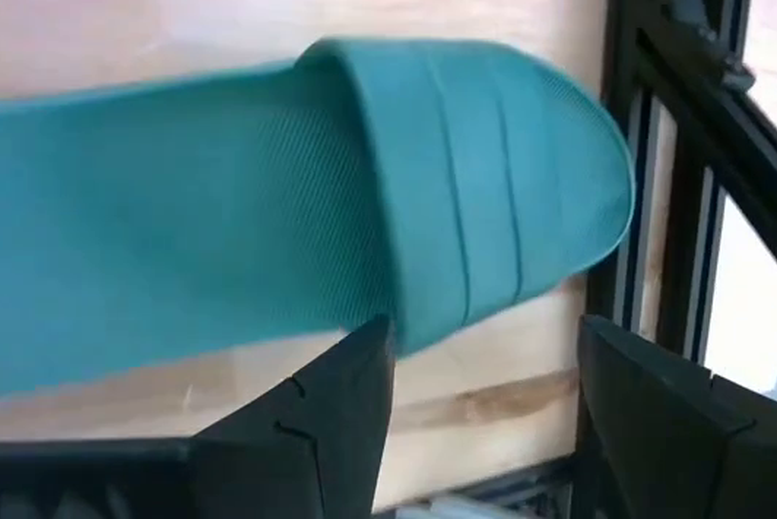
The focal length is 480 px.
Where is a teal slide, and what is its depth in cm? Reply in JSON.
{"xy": [389, 176], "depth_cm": 13.0}
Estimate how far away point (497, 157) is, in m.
0.15
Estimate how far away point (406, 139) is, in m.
0.13
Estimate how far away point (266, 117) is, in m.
0.15
